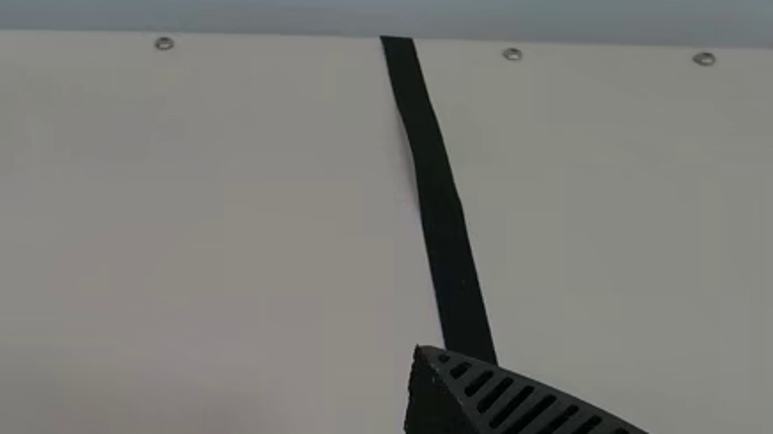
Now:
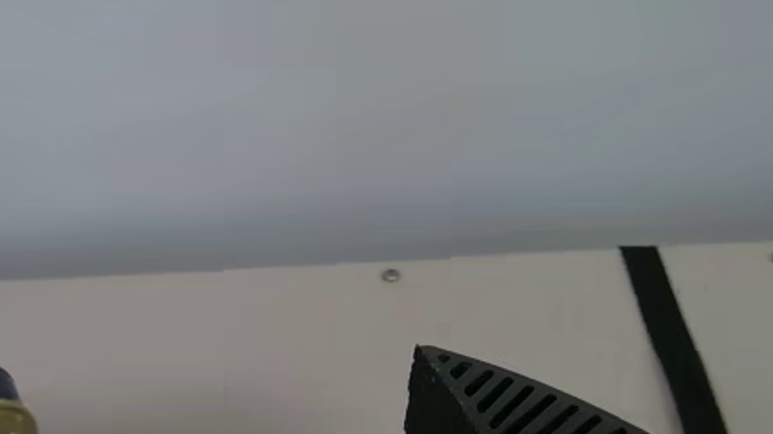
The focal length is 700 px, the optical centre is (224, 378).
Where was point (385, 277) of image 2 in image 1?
[158, 45]
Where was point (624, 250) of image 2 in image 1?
[384, 40]
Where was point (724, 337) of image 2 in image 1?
[460, 111]
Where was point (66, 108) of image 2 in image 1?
out of view
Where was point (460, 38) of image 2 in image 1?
out of view
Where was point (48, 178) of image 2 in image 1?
out of view
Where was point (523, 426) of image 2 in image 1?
on the gripper
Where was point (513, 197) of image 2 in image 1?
out of view
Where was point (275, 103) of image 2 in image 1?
out of view
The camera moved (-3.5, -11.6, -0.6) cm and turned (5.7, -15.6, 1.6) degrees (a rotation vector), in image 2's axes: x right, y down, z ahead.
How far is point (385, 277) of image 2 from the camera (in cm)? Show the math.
Same point in image 1: (158, 45)
Lens distortion: small
Corrected for the turn = (158, 45) rotated by (-5.7, 15.6, -1.6) degrees = (341, 124)
Disparity in y = 124 − 277 = -153 px
Pixels from centre = 124 − 378 = -254 px
Depth = (focal length × move down − pixels from centre × move ahead) / disparity = (700 × (-11.6) − (-254) × (-0.6)) / (-153) = (-8120 − 152.4) / (-153) = -8272.4 / (-153) = 54.1 cm
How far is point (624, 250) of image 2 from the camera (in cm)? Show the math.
Same point in image 1: (384, 40)
Lens distortion: small
Corrected for the turn = (384, 40) rotated by (-5.7, 15.6, -1.6) degrees = (581, 86)
Disparity in y = 86 − 250 = -164 px
Pixels from centre = 86 − 378 = -292 px
Depth = (focal length × move down − pixels from centre × move ahead) / disparity = (700 × (-11.6) − (-292) × (-0.6)) / (-164) = (-8120 − 175.2) / (-164) = -8295.2 / (-164) = 50.6 cm
